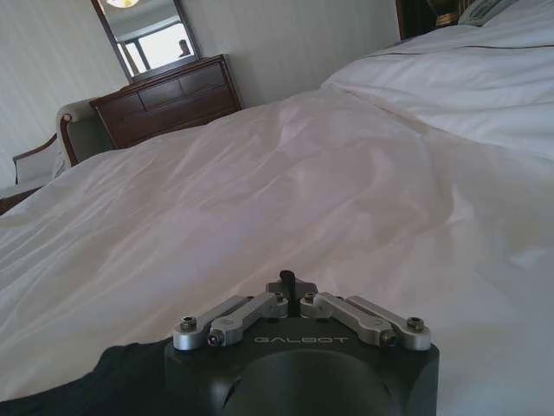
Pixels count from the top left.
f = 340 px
Of the two, the point at 537,336 and the point at 54,240, the one nearest the camera is the point at 537,336.
The point at 452,234 has a depth from the camera of 11 in.
The camera is separated from the point at 355,22 by 114 in.
